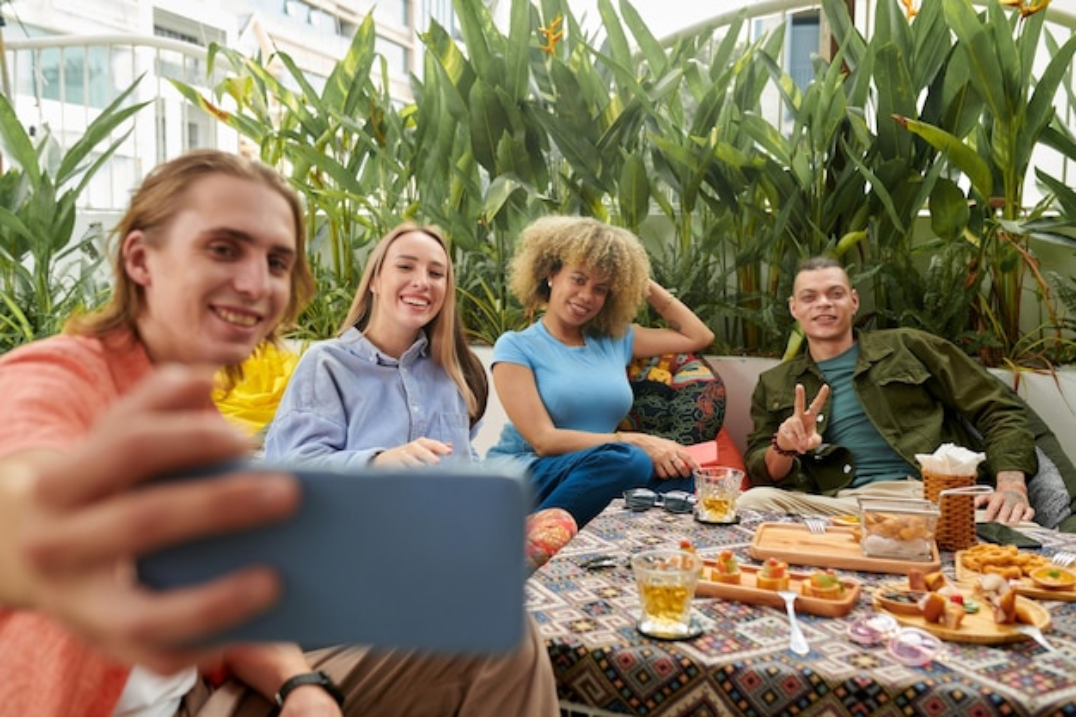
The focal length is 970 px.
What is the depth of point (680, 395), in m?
3.076
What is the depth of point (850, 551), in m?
1.691
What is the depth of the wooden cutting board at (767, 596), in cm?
144.1
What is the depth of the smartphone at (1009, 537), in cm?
184.3
